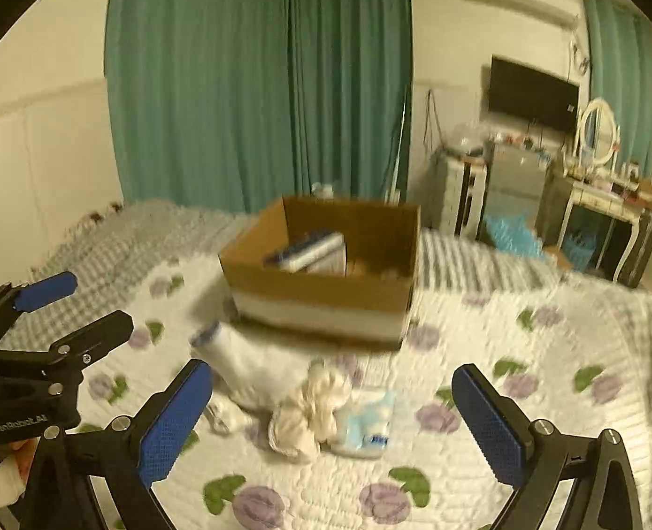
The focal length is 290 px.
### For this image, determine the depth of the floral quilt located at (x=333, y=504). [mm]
185 mm

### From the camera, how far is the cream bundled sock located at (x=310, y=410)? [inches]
9.0 in

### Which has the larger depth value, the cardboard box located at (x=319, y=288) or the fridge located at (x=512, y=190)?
the fridge

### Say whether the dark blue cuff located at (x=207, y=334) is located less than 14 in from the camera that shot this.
yes

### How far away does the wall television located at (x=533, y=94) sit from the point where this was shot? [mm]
1353 mm

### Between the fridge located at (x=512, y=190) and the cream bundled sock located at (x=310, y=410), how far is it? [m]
1.811 m

